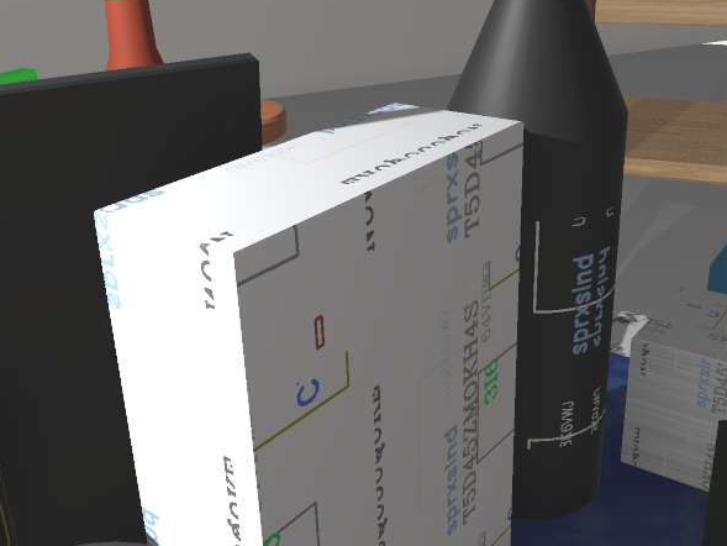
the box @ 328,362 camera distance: 26cm
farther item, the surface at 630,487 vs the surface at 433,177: the surface at 630,487
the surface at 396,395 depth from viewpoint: 29cm
